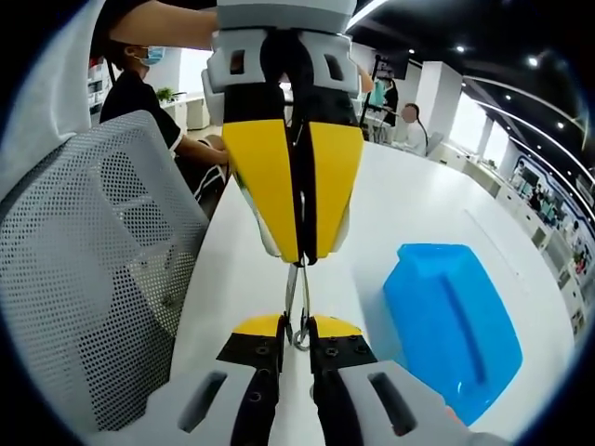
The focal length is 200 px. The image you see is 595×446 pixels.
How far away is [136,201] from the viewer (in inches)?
5.67

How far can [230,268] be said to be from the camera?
0.177 metres

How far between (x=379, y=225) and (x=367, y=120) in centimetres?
222.7

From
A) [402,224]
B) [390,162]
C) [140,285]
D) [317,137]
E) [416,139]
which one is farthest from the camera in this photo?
[416,139]

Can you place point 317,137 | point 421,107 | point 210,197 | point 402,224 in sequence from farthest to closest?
1. point 421,107
2. point 210,197
3. point 402,224
4. point 317,137

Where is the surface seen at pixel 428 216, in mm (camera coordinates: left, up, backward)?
(-246, 22, -317)

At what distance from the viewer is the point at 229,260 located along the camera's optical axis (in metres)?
0.184

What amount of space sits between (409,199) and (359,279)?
10.24 inches

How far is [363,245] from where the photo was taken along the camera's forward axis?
0.229 meters

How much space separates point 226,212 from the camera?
24.0 cm

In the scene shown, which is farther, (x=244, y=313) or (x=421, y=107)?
(x=421, y=107)

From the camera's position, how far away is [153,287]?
0.150 meters

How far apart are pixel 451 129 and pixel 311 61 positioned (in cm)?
496.5

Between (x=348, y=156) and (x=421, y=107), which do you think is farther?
(x=421, y=107)

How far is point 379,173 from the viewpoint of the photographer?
1.431ft

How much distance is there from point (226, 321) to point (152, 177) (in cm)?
15.9

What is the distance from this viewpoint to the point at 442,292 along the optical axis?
178 millimetres

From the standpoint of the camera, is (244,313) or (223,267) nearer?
(244,313)

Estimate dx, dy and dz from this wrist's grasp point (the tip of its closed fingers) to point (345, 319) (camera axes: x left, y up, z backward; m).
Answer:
(-0.036, -0.017, -0.027)

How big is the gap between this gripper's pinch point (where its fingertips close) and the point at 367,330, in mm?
64

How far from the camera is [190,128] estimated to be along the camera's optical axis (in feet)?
10.570

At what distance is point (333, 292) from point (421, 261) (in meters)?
0.096

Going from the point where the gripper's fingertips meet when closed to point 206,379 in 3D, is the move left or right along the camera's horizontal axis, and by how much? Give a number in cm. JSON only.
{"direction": "left", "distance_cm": 3.4}

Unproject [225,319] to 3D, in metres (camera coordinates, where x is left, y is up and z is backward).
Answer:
(0.059, -0.073, -0.137)

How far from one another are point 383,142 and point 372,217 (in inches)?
90.87

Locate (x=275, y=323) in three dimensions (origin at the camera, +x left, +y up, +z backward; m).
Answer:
(0.012, -0.050, -0.093)

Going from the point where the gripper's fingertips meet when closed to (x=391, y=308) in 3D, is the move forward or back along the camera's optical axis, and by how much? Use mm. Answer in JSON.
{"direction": "forward", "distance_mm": 34}
